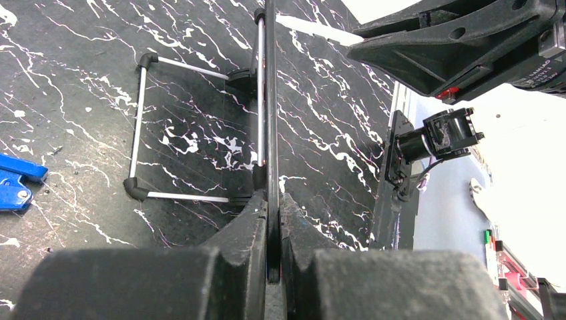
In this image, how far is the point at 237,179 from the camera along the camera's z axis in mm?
343

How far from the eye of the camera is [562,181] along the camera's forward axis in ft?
2.807

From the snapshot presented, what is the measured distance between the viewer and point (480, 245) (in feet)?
2.449

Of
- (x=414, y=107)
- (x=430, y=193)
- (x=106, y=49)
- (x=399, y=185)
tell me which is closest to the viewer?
(x=106, y=49)

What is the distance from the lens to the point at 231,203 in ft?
1.077

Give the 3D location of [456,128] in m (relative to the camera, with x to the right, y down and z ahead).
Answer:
(0.308, -0.060, 0.493)

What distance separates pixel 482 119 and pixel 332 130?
0.718 metres

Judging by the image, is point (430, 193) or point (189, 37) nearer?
point (189, 37)

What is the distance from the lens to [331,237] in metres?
0.414

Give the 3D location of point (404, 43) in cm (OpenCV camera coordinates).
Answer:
(9.2, -8.7, 20.8)

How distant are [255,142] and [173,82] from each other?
0.121 meters

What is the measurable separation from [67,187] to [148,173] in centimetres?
6.7

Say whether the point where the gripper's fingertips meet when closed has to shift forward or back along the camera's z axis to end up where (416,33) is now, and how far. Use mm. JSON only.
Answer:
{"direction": "forward", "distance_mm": 55}

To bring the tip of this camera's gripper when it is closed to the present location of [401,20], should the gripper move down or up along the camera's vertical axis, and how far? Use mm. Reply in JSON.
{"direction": "up", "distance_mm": 126}

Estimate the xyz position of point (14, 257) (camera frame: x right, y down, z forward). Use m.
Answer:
(-0.192, 0.069, 0.207)

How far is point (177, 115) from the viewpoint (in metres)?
0.318

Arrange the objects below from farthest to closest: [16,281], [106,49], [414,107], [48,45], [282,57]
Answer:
[414,107] → [282,57] → [106,49] → [48,45] → [16,281]

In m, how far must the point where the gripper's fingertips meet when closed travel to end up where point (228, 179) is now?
0.194

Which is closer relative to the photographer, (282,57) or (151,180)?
(151,180)

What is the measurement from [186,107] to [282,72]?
7.20 inches

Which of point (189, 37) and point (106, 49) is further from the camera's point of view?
point (189, 37)

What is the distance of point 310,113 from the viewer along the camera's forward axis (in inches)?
18.26

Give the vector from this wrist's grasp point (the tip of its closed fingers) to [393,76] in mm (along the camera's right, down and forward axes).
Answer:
(100, -91, 92)

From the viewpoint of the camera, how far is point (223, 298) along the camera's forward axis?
41mm

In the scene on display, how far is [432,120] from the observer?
523mm

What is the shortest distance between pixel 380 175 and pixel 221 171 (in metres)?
0.332

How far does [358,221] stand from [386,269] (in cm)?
45.4
